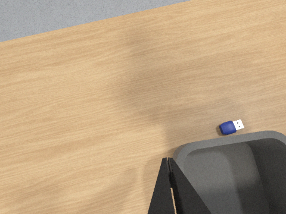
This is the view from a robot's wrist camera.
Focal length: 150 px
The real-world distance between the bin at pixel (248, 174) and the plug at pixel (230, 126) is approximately 6.1 centimeters.
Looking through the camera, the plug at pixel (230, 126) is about 18.2 centimeters away.
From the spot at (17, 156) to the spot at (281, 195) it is 32.2 centimeters.
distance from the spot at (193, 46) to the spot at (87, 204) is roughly 26.7 centimeters
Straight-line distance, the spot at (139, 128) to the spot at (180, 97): 7.3 centimeters.
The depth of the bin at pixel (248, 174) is 17.0 centimeters.
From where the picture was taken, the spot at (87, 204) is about 19.3 centimeters away.
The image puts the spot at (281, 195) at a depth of 13.7 centimeters.
